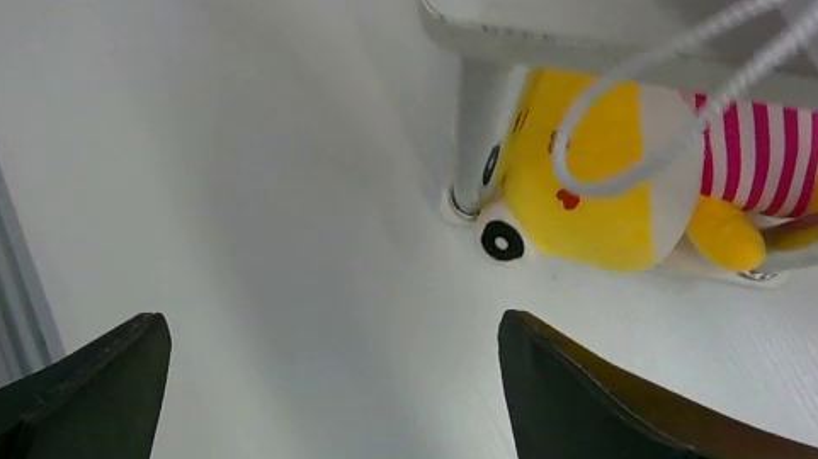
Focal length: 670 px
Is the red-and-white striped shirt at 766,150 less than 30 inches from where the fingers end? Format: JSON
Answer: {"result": true}
